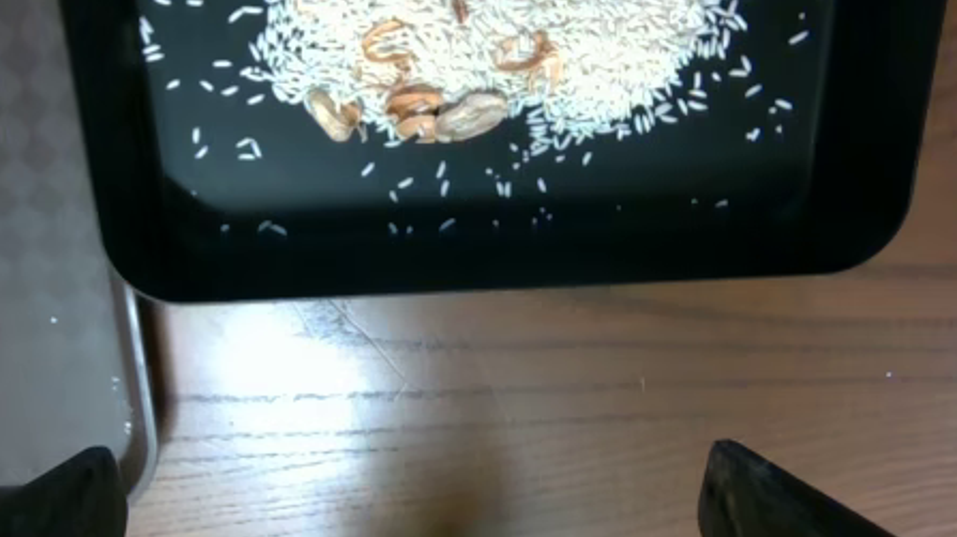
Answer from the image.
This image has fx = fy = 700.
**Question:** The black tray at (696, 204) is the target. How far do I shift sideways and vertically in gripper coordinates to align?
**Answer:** Right 0.115 m / down 0.024 m.

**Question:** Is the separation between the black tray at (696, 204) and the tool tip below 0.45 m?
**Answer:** Yes.

